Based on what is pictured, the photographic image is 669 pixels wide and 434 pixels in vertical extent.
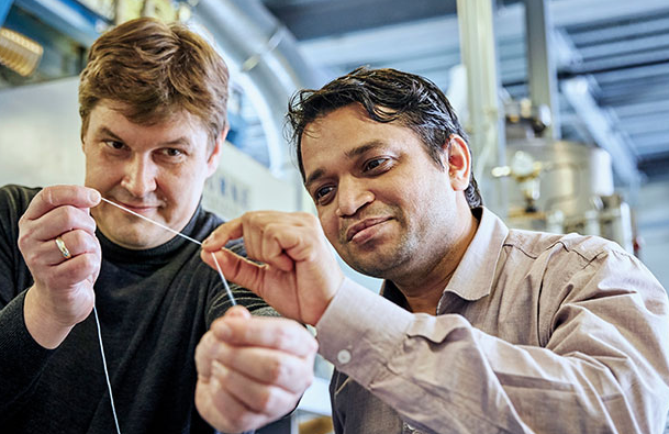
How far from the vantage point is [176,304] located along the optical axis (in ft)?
4.40

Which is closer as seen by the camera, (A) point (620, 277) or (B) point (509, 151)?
(A) point (620, 277)

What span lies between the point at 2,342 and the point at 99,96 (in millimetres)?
428

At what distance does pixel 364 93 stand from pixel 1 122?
142 cm

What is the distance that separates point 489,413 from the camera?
867 mm

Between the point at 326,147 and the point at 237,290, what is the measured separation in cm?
25

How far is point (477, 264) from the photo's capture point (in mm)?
1246

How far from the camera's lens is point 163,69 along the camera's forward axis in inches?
52.6

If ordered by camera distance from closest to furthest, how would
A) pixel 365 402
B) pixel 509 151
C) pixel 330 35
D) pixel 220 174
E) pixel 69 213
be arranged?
pixel 69 213 < pixel 365 402 < pixel 220 174 < pixel 509 151 < pixel 330 35

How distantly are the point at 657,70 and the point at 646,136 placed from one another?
5.13ft

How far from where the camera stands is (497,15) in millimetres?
4946

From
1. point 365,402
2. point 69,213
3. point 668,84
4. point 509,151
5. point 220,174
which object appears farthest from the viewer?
point 668,84

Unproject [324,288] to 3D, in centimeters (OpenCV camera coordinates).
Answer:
(-1, 8, 94)

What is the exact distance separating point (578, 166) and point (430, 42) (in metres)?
1.91

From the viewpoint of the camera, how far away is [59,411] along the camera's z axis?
126 cm

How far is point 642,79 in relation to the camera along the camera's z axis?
6.53 metres

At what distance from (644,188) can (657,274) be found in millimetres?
828

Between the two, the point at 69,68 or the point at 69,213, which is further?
the point at 69,68

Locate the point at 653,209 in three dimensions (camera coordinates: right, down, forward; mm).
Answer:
(3030, -74, 8398)

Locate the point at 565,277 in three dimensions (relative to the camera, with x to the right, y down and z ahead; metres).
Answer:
(0.30, 0.08, 1.14)

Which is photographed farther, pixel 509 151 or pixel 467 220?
pixel 509 151

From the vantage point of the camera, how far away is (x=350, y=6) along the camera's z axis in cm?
509

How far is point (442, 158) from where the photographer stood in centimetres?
137
